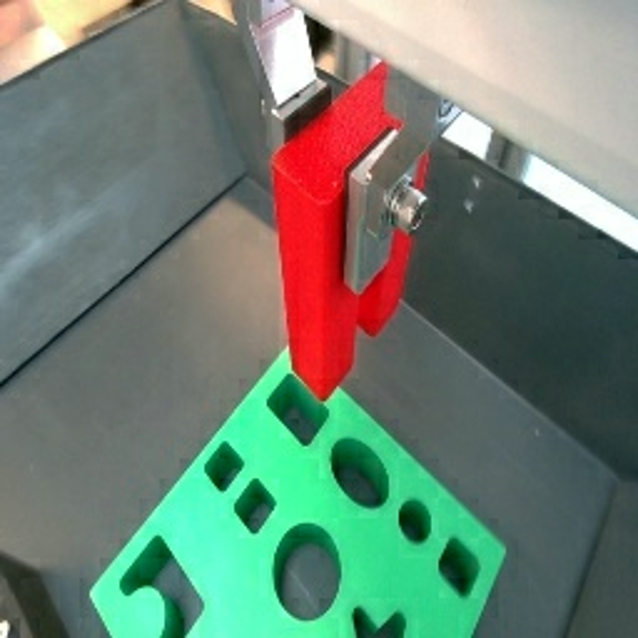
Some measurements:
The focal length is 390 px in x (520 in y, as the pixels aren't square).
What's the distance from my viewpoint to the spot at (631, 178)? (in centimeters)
5.9 centimeters
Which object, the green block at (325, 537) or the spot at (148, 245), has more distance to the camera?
the spot at (148, 245)
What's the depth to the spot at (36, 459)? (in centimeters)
39.9 centimeters
